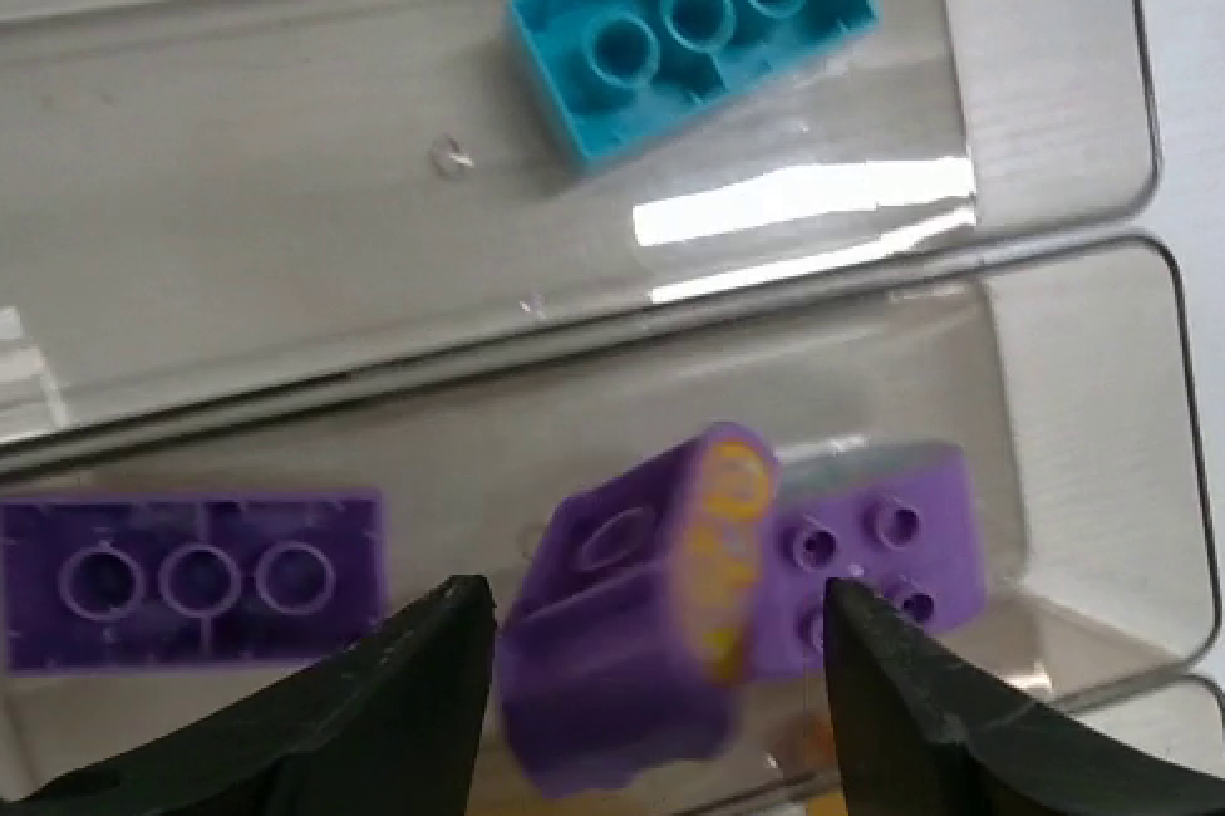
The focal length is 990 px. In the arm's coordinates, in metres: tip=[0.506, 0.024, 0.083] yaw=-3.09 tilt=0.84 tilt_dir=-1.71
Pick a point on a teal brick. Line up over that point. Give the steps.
Teal brick: pixel (689, 16)
Going straight down, the gripper lands at: (651, 597)
Gap right in the image: about 0.014 m
Gap up in the image: about 0.101 m
Image right, in the arm's axes = (cos(yaw), sin(yaw)) = (cos(-3.09), sin(-3.09)) = (-0.999, -0.052)
Image up, in the arm's axes = (-sin(yaw), cos(yaw)) = (0.052, -0.999)
Move = gap right * image right + gap up * image up = 0.014 * (-0.999, -0.052) + 0.101 * (0.052, -0.999) = (-0.009, -0.102) m
Target = tip + move = (0.506, 0.024) + (-0.009, -0.102) = (0.497, -0.078) m
Distance to move = sqrt((-0.009)^2 + (-0.102)^2) = 0.102 m
Lined up to begin with (within 0.02 m)? 0.102 >= 0.02, so no
